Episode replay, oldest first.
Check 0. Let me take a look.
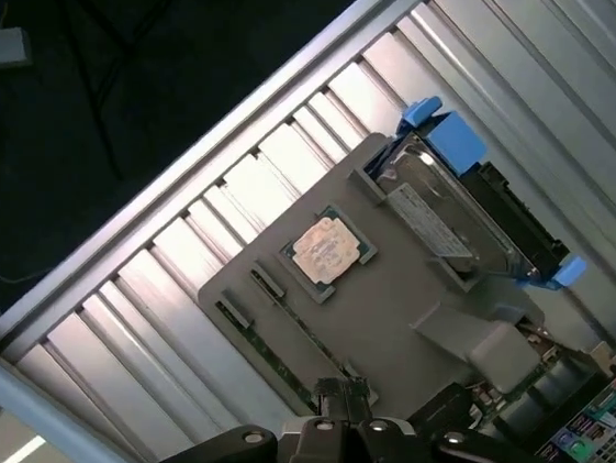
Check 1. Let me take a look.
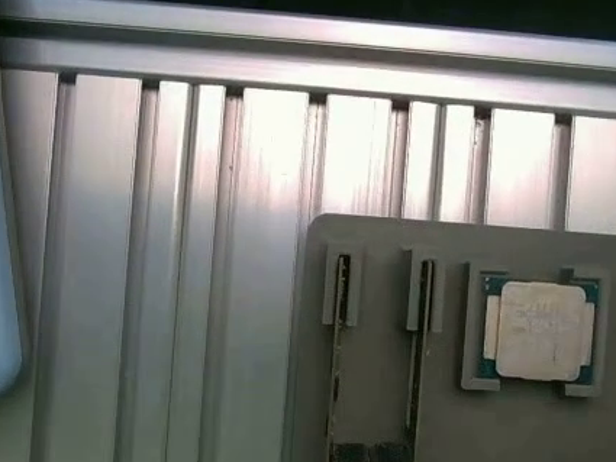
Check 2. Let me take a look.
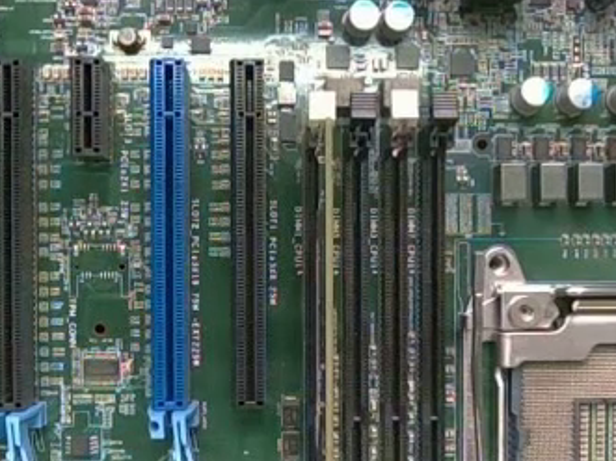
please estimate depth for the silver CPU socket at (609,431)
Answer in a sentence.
The z-distance from the camera to the silver CPU socket at (609,431) is 197 mm.
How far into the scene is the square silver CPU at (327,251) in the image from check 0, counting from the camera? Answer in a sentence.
In camera coordinates, the square silver CPU at (327,251) in the image from check 0 has a depth of 345 mm.
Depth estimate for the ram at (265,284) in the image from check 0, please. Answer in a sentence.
The ram at (265,284) in the image from check 0 appears at a camera distance of 336 mm.
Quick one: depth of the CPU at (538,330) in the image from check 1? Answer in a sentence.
Along the camera's viewing axis, the CPU at (538,330) in the image from check 1 is 247 mm out.
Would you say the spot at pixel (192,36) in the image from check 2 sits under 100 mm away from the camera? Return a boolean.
False
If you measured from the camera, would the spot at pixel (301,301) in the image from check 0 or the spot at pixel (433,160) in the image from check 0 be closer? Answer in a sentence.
For the spot at pixel (301,301) in the image from check 0 versus the spot at pixel (433,160) in the image from check 0, closer to the camera is the spot at pixel (433,160) in the image from check 0.
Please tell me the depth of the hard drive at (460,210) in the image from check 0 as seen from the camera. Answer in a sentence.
From the lens, the hard drive at (460,210) in the image from check 0 is about 228 mm away.
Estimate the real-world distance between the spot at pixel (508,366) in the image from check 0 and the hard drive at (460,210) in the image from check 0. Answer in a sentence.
The segment joining the spot at pixel (508,366) in the image from check 0 and the hard drive at (460,210) in the image from check 0 has a length of 85 mm.
